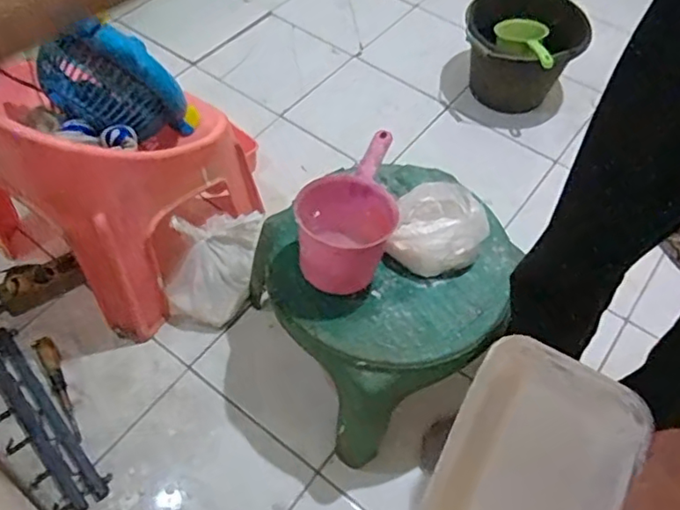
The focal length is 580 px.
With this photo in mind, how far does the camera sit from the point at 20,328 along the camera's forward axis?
1063 mm

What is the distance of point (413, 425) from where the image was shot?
3.207ft

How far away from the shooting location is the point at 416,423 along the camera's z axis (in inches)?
38.49

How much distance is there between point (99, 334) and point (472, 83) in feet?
3.399

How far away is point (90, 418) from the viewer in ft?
3.237

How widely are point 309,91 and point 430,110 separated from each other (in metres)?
0.300

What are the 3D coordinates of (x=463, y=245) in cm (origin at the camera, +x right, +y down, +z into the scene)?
(17.8, -1.3, 83.9)

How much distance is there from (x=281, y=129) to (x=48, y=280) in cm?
59.1

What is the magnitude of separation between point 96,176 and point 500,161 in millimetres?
930

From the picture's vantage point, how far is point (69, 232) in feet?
2.880

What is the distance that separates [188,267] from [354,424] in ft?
1.357

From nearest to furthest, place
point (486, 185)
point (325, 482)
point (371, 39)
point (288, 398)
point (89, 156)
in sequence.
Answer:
point (89, 156), point (325, 482), point (288, 398), point (486, 185), point (371, 39)

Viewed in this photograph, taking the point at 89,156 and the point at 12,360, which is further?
the point at 12,360

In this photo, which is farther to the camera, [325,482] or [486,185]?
[486,185]

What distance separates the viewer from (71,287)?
1.120 meters

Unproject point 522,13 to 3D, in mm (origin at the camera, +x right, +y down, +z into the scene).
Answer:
(424, -557, 1351)

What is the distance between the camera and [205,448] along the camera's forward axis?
0.967 m

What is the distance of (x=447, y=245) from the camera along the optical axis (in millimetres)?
833

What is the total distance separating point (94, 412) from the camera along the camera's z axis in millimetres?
996

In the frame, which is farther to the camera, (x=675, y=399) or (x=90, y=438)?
(x=90, y=438)

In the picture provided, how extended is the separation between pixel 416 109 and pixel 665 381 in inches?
37.98

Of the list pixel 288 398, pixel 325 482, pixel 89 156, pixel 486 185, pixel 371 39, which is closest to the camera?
pixel 89 156

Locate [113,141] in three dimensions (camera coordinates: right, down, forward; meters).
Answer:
(-0.328, -0.165, 0.853)
